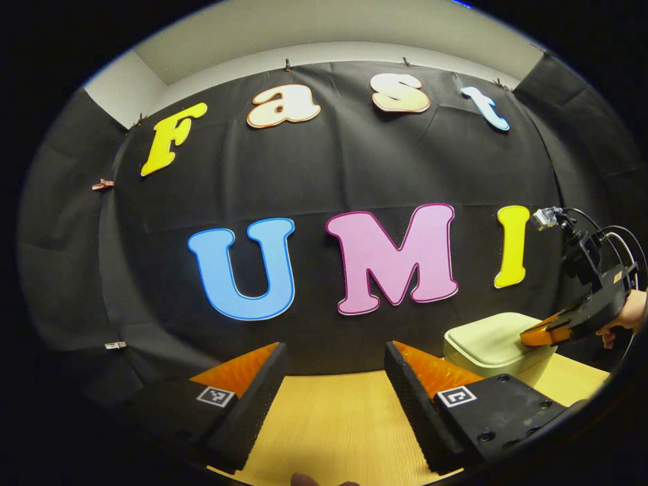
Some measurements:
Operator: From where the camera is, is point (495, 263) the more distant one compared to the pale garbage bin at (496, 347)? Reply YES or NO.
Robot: YES.
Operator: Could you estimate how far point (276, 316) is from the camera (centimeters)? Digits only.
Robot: 56.9
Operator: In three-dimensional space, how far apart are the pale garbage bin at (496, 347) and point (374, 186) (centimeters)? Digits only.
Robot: 49.3
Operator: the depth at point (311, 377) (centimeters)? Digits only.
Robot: 64.5
